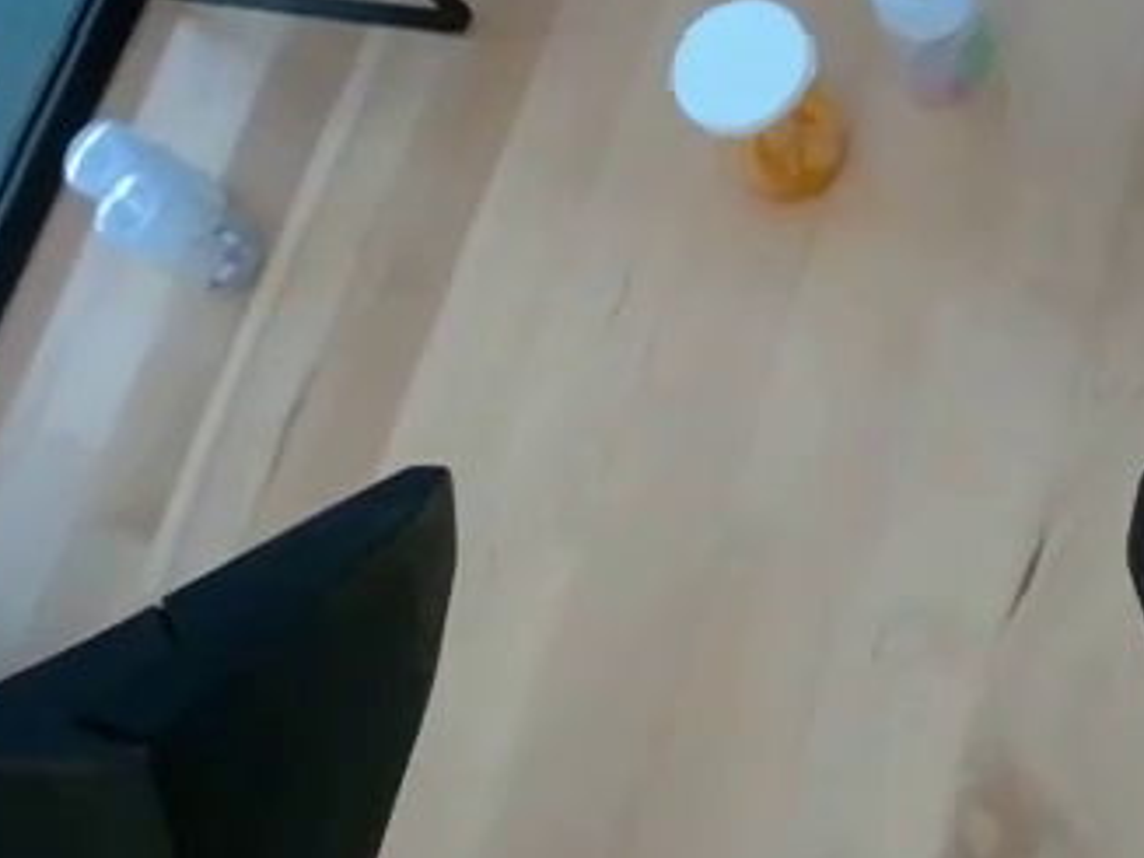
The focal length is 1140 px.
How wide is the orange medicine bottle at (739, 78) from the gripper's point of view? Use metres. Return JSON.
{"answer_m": 0.04}
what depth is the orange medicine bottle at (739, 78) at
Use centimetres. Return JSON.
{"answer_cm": 35}
